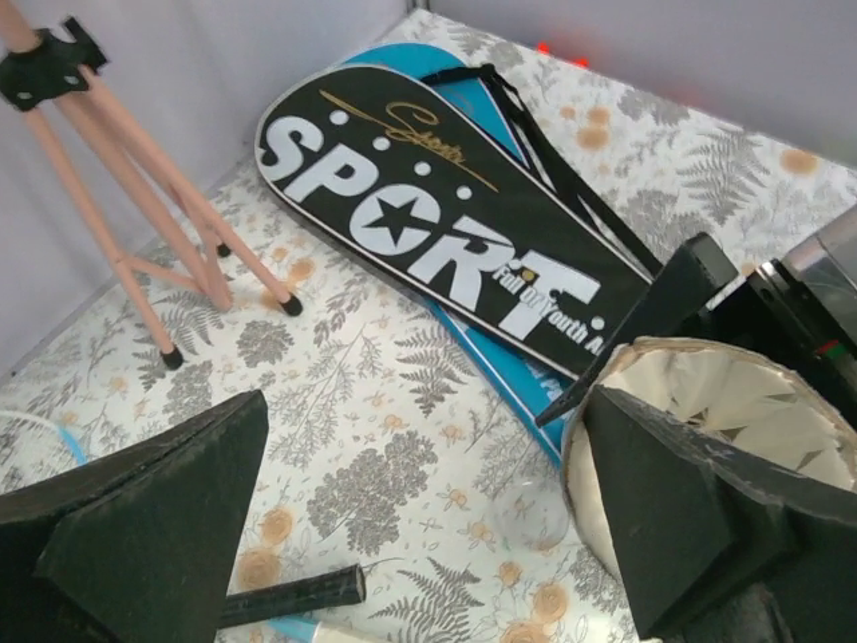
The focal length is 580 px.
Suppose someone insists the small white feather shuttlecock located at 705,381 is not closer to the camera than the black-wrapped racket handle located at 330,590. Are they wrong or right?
wrong
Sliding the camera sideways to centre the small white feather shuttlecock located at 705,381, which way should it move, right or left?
right
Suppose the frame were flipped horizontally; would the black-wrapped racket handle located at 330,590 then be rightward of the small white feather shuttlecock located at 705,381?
yes
